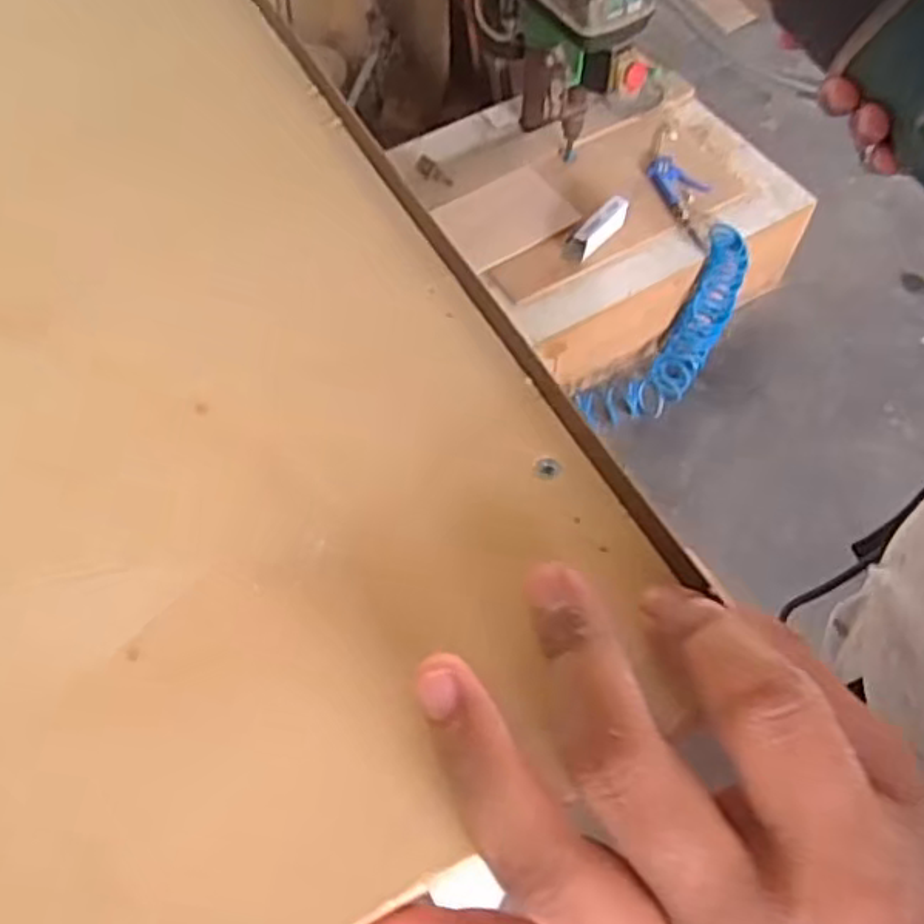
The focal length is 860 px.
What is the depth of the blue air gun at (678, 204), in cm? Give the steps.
Edges: (648, 159), (710, 233)
Physical size ≈ 17.7 cm
Size in pixels = √((710 − 648)² + (233 − 159)²) = 97 px
Distance from the camera = focal length × physical size / size in pixels = 860 × 17.7 / 97 = 156.9 cm
